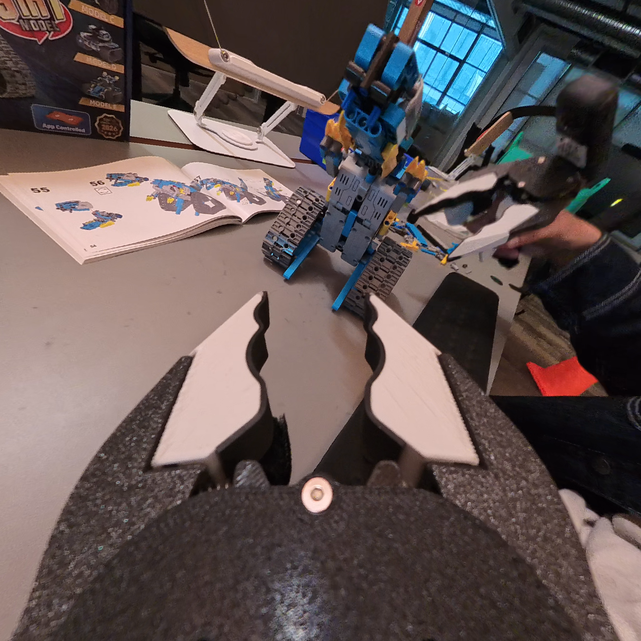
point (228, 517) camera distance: 4.8 cm
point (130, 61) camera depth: 32.1 cm
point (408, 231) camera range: 61.5 cm
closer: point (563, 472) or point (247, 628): point (247, 628)
